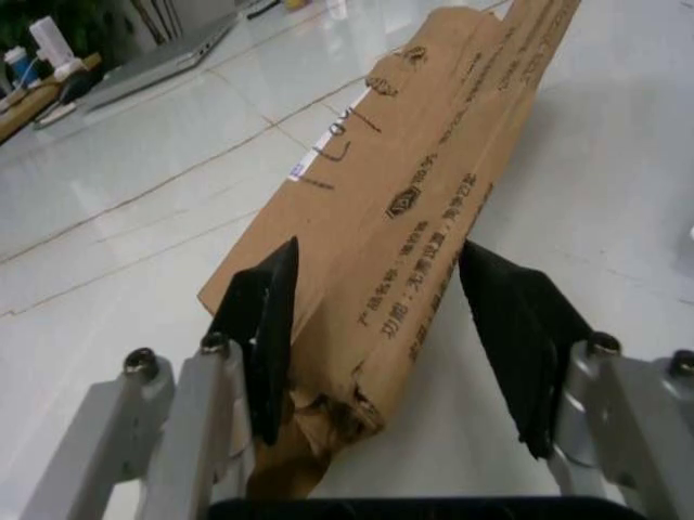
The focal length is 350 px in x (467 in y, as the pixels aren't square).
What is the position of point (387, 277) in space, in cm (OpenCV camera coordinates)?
(1.5, 0.5, 12.0)

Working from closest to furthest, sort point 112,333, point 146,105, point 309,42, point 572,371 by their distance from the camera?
1. point 572,371
2. point 112,333
3. point 309,42
4. point 146,105

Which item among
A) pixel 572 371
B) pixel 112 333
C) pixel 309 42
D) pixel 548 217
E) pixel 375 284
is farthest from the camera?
pixel 309 42

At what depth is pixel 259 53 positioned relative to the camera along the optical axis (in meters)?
0.519

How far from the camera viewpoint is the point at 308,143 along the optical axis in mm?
299

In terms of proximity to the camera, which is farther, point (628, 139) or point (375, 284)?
point (628, 139)

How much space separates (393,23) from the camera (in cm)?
40.0

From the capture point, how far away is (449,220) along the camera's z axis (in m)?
0.124

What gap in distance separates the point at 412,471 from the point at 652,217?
13.2 cm

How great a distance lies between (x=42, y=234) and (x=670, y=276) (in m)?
0.530

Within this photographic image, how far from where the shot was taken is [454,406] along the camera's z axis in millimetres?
133

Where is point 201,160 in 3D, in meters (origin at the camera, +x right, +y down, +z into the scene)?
(-0.146, -0.076, 0.358)

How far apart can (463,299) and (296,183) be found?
92mm

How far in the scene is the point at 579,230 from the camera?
0.159m

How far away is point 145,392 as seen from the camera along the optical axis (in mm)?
75

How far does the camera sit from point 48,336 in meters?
0.262

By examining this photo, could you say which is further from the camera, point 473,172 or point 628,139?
point 628,139

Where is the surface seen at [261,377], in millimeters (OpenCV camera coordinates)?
(-19, 21, 83)

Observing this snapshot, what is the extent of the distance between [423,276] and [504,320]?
28mm

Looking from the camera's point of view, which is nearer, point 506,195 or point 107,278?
point 506,195

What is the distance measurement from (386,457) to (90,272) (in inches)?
11.48

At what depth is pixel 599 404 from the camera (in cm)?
7.0

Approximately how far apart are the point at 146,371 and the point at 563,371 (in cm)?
9.2
